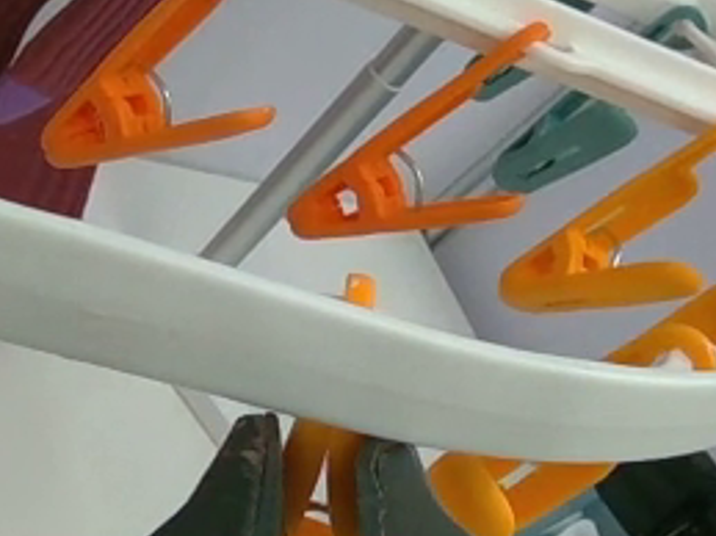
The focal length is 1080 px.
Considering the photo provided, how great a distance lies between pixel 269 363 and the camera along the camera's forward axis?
4.53 inches

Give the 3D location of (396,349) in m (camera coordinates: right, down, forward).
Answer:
(0.004, 0.009, 0.120)

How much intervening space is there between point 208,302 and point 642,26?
236 millimetres

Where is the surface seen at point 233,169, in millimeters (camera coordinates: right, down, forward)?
(-108, -84, 936)

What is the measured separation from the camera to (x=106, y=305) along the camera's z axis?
0.107 m

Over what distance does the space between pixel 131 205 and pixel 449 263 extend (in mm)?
424

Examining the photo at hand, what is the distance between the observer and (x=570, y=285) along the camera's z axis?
0.747 feet

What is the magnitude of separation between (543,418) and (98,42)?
0.138 meters

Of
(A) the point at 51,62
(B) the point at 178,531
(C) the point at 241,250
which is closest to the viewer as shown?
(B) the point at 178,531

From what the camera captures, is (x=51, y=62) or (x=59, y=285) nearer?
(x=59, y=285)

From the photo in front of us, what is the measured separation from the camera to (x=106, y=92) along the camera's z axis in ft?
0.674

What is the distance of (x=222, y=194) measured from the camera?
91.0 centimetres

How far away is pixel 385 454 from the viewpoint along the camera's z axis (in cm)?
12.8

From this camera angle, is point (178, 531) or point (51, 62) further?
point (51, 62)

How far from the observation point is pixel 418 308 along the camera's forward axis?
3.361 ft

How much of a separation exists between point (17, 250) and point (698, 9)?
24.9cm

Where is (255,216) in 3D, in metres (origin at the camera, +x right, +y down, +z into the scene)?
(-0.063, -0.031, 0.661)

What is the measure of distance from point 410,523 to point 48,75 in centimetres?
16.0

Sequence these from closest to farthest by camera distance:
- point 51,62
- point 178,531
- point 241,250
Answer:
1. point 178,531
2. point 51,62
3. point 241,250

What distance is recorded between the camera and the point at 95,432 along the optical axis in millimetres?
647

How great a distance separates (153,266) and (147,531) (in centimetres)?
55.6

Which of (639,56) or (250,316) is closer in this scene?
(250,316)

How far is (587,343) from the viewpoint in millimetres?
1043
